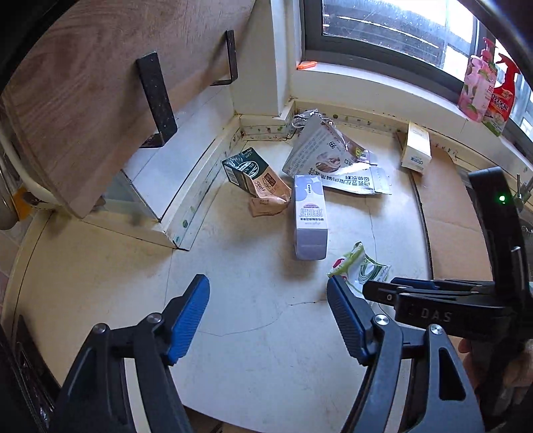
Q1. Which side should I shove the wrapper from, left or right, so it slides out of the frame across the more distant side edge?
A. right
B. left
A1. A

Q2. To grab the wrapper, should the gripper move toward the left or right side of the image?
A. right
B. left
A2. A

